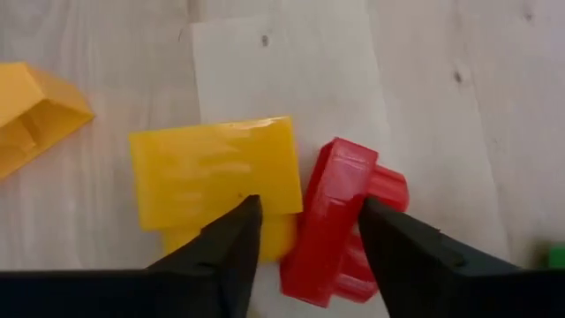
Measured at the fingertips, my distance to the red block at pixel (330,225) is 14 mm.
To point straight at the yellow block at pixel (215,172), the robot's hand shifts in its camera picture up.
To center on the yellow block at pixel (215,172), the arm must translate left.
